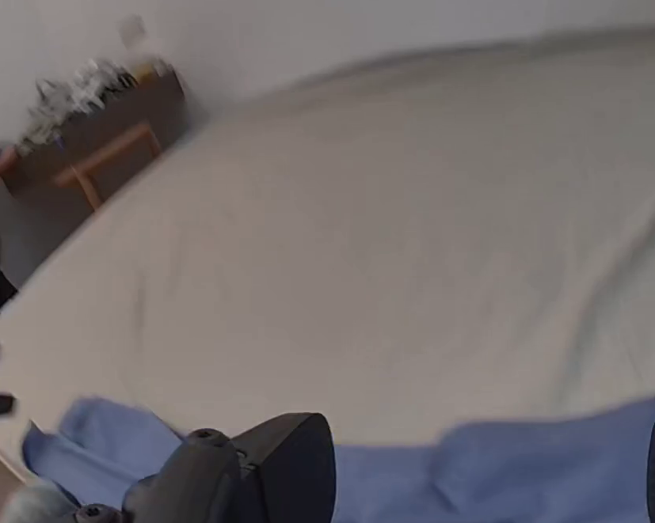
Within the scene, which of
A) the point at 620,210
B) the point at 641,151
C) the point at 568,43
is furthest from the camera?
the point at 568,43

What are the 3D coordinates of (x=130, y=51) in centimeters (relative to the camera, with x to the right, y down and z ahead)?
(-101.3, -93.3, 192.6)

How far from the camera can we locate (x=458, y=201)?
579mm

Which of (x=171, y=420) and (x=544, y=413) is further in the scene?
(x=171, y=420)

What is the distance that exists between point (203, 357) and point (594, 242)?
1.527ft

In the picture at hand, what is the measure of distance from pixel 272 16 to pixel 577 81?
118.5 centimetres

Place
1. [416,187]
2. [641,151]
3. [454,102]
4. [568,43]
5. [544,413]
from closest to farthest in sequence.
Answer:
[544,413] < [641,151] < [416,187] < [454,102] < [568,43]

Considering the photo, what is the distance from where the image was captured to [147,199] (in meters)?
1.185

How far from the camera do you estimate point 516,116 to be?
2.409ft

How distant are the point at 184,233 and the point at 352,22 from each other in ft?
3.276

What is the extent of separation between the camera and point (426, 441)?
0.329 metres

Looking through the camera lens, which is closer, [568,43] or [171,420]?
[171,420]

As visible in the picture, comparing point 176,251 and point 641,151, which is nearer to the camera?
point 641,151

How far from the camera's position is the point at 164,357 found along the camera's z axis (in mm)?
570

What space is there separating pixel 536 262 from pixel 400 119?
1.942 feet

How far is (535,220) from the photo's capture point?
48.0 centimetres

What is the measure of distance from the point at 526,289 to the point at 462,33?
119.0cm

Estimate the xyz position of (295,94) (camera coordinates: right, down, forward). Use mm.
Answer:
(-138, -569, 1519)

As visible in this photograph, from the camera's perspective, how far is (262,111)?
1487mm

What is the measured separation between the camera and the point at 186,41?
176.3 centimetres

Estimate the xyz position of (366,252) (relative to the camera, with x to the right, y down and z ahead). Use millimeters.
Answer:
(48, -11, 567)

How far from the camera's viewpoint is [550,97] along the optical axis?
29.65 inches

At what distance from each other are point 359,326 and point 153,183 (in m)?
1.041
